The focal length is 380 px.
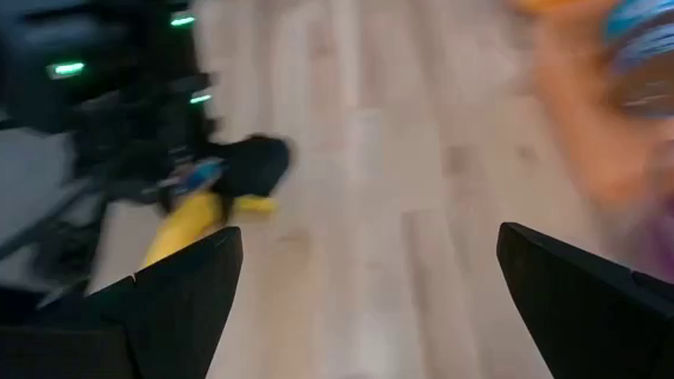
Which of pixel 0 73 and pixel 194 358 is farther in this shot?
pixel 0 73

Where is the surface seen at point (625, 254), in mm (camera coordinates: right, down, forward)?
(237, 54, 310)

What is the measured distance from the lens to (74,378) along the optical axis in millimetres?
49

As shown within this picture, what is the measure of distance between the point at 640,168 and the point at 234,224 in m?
0.39

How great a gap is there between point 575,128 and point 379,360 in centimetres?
25.5

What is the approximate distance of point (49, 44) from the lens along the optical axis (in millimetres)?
194

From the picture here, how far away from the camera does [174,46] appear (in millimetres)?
254

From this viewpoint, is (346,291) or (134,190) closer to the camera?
(134,190)

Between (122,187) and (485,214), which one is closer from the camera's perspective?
(122,187)

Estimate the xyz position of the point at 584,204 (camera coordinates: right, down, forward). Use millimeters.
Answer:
(219, 13, 334)

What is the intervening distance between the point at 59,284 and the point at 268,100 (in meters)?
0.28

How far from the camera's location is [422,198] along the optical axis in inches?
14.42

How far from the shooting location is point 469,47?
1.443ft

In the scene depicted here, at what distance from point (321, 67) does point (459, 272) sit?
0.948ft

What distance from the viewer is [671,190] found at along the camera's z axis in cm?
24.8

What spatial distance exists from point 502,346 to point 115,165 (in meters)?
0.31

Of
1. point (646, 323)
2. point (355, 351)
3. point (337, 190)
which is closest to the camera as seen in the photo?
point (646, 323)

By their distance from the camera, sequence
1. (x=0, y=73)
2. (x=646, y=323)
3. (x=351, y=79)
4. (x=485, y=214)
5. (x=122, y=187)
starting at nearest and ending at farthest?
(x=646, y=323)
(x=0, y=73)
(x=122, y=187)
(x=485, y=214)
(x=351, y=79)

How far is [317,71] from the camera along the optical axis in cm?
46.8

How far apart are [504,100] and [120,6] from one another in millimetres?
351

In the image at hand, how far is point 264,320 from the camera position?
0.34 meters

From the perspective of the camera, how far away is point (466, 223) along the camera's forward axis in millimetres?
347

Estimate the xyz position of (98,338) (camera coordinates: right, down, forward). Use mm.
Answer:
(-33, 21, 54)
